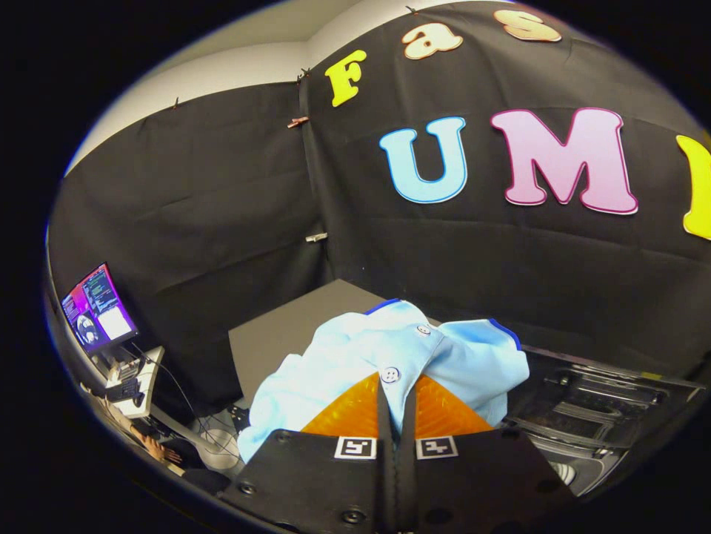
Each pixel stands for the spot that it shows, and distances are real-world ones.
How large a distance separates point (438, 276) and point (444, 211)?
285 mm

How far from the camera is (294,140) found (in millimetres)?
1071

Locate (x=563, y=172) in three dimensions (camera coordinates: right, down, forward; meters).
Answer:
(0.484, -0.279, 0.379)

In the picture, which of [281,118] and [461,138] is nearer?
[461,138]

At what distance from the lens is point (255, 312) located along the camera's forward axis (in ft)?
3.865

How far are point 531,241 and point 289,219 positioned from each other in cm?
105.4

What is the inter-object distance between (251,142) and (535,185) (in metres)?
1.186

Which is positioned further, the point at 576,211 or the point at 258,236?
the point at 258,236

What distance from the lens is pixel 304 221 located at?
122.2cm

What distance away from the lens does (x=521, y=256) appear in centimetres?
58.0

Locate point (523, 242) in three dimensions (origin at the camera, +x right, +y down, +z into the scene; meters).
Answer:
(0.464, -0.084, 0.557)

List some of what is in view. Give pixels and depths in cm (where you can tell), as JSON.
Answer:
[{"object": "dark grey table", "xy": [276, 334], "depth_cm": 43.8}, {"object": "washing machine", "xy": [587, 423]}]

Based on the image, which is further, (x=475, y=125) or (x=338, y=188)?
(x=338, y=188)

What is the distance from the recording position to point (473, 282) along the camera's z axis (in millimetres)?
751

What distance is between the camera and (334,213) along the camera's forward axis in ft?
3.875

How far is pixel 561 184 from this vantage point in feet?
1.307

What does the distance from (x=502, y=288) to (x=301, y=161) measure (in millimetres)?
1131

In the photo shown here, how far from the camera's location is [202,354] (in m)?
1.009
